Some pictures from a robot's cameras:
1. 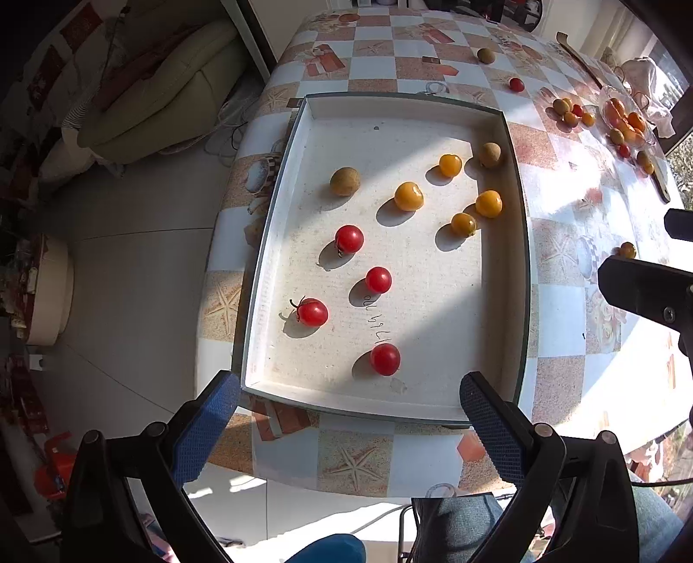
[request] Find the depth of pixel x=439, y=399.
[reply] 0.195 m
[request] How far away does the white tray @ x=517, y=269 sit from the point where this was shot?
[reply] 0.187 m
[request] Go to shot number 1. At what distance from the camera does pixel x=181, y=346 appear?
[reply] 0.870 m
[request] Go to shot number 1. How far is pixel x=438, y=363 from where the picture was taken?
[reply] 0.199 m
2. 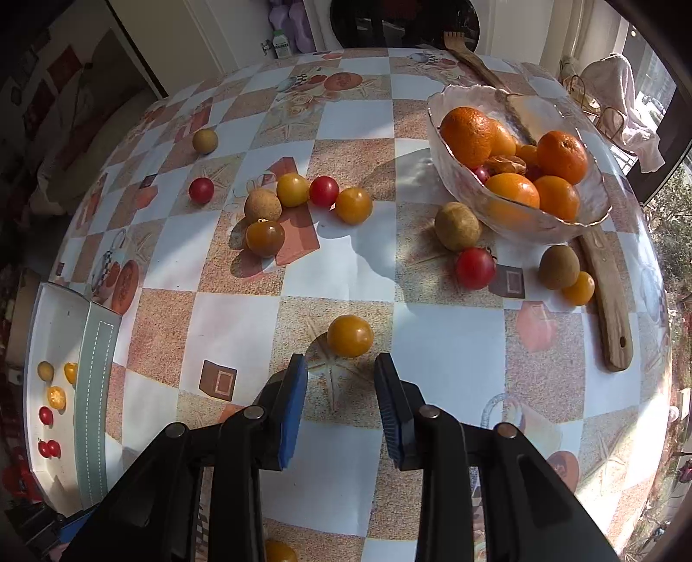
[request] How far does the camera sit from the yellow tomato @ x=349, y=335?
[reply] 0.120 m
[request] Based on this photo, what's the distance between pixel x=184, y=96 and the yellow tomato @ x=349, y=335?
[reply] 0.489 m
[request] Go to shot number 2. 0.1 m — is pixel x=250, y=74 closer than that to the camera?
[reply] no
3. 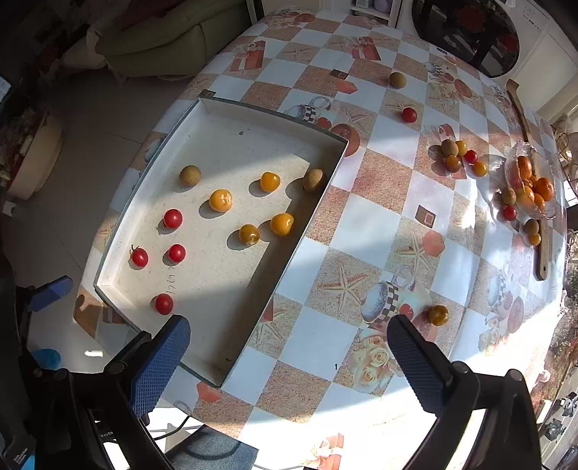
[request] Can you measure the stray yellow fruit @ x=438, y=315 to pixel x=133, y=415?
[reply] 0.260 m
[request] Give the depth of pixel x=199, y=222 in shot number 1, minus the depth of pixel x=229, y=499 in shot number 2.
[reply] 0.890 m
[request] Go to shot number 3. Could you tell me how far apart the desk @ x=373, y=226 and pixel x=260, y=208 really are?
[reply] 0.124 m
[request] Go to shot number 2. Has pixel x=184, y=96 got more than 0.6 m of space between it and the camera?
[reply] no
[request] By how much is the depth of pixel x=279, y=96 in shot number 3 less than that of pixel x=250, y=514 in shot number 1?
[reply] 0.456 m
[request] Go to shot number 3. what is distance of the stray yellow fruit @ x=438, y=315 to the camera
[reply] 0.200 m
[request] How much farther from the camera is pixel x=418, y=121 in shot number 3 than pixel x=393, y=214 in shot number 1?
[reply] 0.048 m
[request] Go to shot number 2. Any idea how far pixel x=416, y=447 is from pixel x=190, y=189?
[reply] 0.219 m
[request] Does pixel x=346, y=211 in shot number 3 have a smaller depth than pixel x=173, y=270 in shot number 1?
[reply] yes
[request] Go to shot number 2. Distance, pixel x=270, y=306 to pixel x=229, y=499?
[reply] 0.113 m
